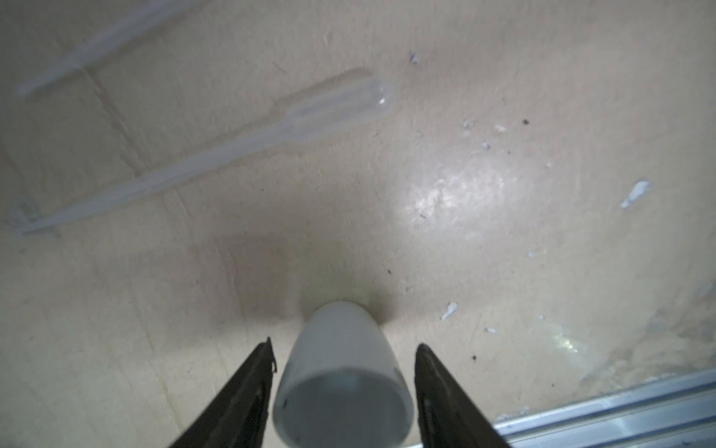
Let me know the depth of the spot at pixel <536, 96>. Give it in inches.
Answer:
about 3.2 in
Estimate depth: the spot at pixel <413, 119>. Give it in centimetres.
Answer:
about 8.4 cm
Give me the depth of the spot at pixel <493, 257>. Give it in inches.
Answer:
about 4.0 in
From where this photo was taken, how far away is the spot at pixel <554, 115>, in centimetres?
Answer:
about 8.4 cm
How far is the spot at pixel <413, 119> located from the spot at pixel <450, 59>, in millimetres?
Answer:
about 19 mm
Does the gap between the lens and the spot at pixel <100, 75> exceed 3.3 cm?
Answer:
yes
